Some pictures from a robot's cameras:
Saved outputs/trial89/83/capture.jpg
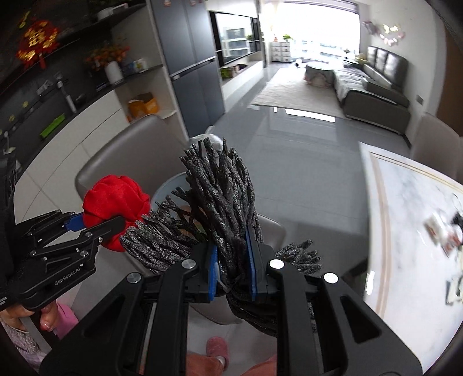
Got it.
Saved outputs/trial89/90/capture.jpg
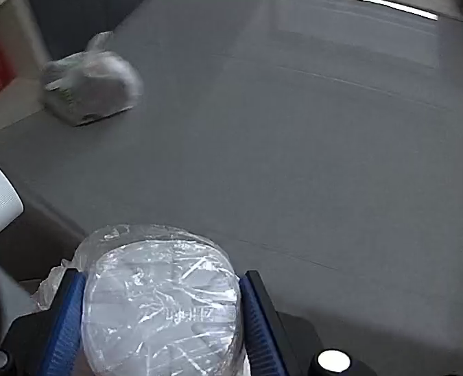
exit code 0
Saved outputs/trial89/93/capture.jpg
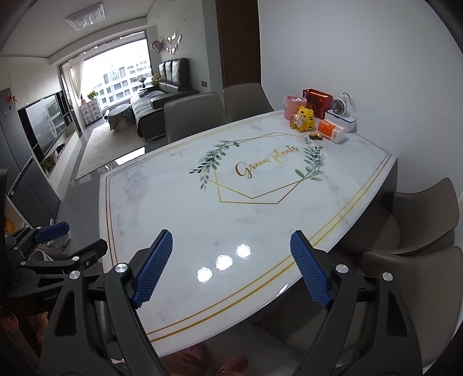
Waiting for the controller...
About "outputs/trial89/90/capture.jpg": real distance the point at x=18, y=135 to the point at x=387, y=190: 131.7 centimetres
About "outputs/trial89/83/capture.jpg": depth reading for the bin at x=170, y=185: 48.9 centimetres
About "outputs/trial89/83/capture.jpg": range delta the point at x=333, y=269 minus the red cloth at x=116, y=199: 70.6 centimetres
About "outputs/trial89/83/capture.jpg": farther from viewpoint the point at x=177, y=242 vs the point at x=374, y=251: the point at x=374, y=251
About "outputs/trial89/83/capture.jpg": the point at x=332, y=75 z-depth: 241.1 centimetres
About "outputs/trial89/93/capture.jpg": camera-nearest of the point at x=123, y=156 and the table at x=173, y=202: the table at x=173, y=202
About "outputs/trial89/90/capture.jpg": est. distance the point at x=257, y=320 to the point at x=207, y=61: 165.0 centimetres
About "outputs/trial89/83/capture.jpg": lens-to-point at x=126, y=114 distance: 141.4 centimetres
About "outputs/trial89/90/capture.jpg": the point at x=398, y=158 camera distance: 131.1 centimetres
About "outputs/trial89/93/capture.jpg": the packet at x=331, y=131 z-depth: 75.0 centimetres
